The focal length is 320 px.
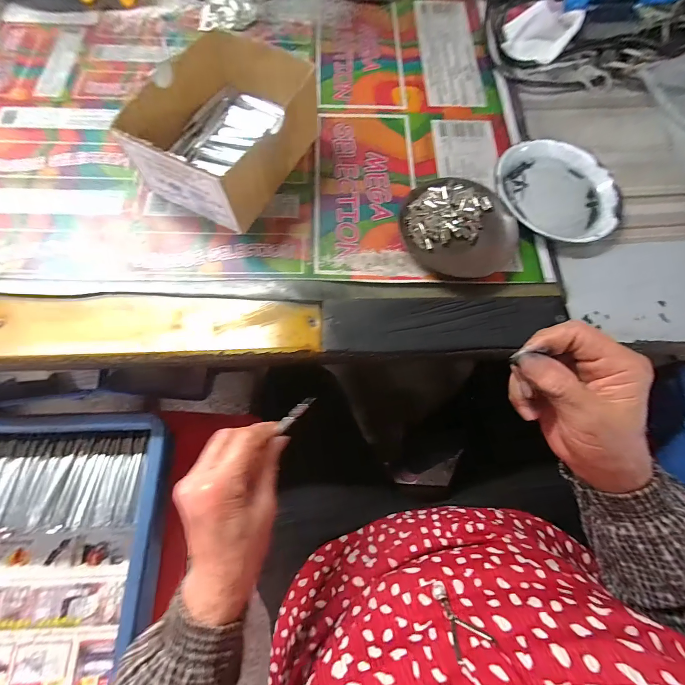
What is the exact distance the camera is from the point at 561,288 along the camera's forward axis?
1.031ft

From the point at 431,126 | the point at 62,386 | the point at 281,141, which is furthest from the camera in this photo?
the point at 62,386

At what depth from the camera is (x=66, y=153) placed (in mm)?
341

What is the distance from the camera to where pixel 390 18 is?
1.447ft

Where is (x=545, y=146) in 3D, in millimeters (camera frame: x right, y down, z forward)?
(232, -224, 366)

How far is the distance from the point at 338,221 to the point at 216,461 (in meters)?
0.249

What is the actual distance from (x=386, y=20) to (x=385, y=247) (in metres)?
0.365

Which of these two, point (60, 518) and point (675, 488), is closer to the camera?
point (675, 488)

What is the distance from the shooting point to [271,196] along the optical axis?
0.330 metres

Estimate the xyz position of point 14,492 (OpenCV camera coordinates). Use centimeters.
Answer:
(-34.3, 15.6, 33.4)

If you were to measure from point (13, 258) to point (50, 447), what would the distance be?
0.669ft

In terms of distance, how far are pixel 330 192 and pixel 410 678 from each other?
1.294ft

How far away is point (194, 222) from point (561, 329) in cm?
33.3

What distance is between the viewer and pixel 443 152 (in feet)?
1.204

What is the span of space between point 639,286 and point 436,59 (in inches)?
14.89

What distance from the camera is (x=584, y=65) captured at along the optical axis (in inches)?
16.76

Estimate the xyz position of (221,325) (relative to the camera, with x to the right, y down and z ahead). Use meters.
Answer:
(-0.109, -0.016, 0.287)

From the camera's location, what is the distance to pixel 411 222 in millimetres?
313

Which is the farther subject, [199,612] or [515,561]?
[515,561]

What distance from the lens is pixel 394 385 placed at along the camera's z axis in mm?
920

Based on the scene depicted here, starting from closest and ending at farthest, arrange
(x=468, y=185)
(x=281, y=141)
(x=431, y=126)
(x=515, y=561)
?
1. (x=515, y=561)
2. (x=281, y=141)
3. (x=468, y=185)
4. (x=431, y=126)

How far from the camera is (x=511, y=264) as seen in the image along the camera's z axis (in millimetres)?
320

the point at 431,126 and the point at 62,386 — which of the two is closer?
the point at 431,126
